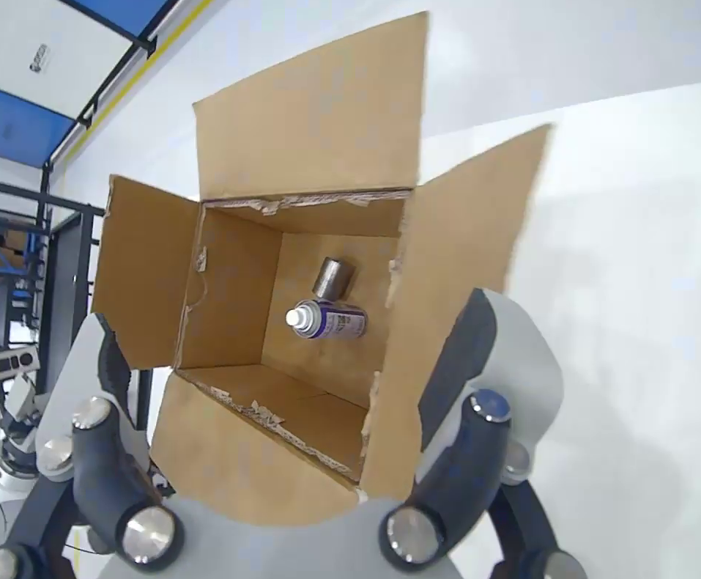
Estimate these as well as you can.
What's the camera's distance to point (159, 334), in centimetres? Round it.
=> Roughly 43 cm from the viewpoint.
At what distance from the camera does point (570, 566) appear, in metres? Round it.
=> The camera is 0.07 m from point (570, 566).
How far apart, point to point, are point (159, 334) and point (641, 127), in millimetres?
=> About 560 mm, straight-line.
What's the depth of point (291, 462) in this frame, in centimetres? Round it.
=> It's roughly 31 cm from the lens.
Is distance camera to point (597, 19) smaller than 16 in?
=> no
